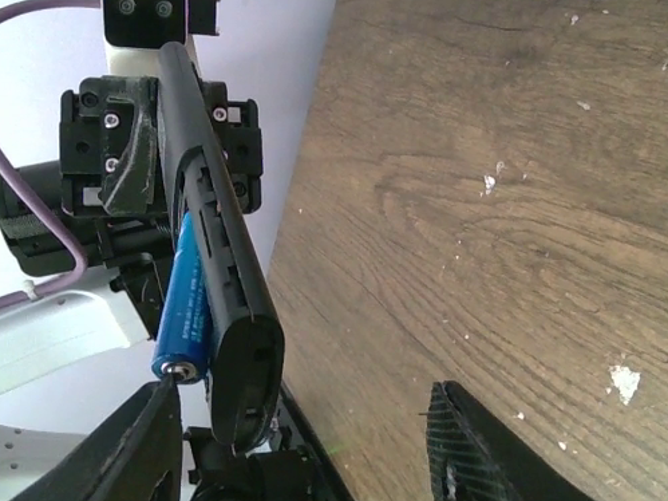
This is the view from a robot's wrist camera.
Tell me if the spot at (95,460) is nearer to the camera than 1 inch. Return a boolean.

False

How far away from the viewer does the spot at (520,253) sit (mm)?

Roughly 362 millimetres from the viewpoint.

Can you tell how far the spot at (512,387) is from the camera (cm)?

Roughly 36.0 centimetres.

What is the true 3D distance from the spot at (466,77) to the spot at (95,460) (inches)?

16.4 inches or so.

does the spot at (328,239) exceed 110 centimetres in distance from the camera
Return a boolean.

False

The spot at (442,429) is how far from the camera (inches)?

Estimated at 2.9 inches.

